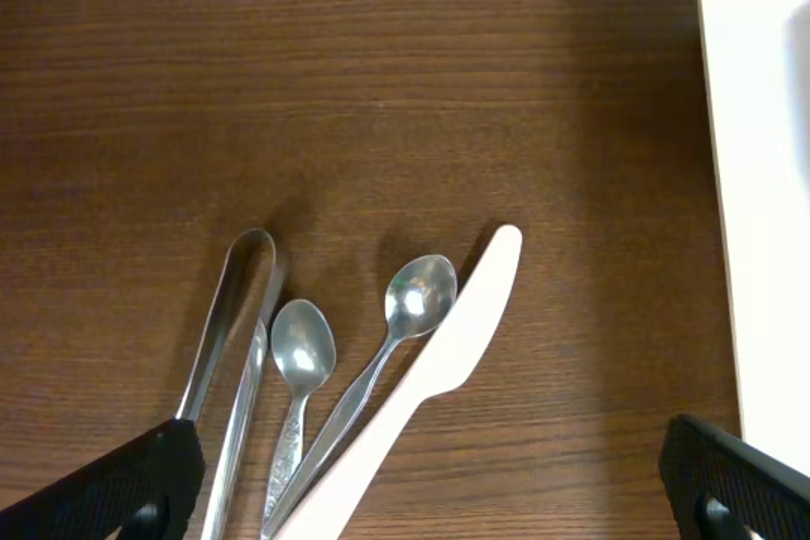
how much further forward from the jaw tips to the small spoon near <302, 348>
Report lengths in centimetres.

9.1cm.

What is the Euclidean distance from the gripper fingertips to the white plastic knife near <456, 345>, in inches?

4.5in.

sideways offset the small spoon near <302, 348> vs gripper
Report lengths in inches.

2.1in to the left.

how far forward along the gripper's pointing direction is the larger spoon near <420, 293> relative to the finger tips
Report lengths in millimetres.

103mm.

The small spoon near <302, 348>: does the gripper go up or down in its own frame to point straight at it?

Down.

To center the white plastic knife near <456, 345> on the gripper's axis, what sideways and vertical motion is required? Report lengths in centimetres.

1.0cm to the right, then 4.8cm down.

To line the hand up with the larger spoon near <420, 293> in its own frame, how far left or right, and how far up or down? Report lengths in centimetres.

0.5cm to the left, then 2.3cm down.

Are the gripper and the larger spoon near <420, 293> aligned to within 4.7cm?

Yes.

